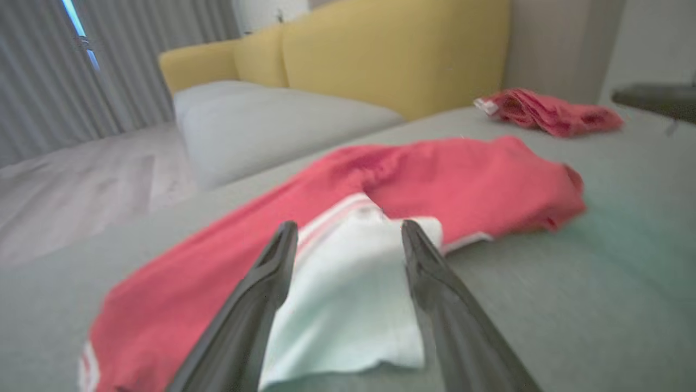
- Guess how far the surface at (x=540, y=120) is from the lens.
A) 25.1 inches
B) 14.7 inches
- B) 14.7 inches
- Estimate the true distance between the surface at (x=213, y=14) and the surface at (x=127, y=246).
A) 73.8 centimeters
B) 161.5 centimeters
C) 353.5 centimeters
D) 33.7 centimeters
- C) 353.5 centimeters
